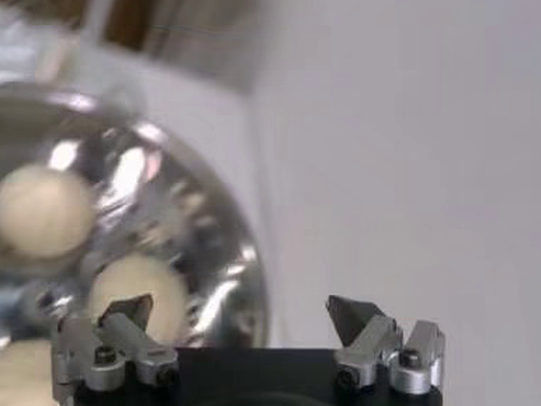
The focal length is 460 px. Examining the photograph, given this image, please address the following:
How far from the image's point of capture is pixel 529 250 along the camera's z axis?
0.370 meters

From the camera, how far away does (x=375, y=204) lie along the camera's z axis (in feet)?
1.716

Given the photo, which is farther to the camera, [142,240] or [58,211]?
[142,240]

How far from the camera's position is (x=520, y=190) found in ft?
1.268

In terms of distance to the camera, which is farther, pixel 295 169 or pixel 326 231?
pixel 295 169

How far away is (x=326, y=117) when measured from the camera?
2.115 feet

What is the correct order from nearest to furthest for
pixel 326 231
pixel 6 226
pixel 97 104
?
pixel 6 226 → pixel 97 104 → pixel 326 231

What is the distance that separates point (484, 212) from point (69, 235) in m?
0.340

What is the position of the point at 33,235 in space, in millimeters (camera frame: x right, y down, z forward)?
(-174, 24, 320)

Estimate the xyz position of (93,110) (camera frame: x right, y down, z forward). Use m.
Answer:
(-0.147, -0.077, 0.366)

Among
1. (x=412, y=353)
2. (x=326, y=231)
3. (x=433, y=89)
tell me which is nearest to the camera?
(x=412, y=353)

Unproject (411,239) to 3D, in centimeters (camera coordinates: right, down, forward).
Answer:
(13.6, 3.6, 46.9)

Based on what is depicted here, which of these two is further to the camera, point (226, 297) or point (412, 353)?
point (226, 297)

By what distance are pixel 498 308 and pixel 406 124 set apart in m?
0.216

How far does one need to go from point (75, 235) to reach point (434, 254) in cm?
31.6

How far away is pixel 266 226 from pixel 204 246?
0.339 meters

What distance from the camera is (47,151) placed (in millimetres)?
378

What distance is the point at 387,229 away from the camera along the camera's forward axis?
500mm

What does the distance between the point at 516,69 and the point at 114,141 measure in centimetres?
35.1

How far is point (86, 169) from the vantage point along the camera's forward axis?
39.2cm

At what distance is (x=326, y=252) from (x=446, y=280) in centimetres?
17.5

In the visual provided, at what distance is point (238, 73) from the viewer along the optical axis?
95.3 centimetres

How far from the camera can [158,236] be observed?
40.2 centimetres
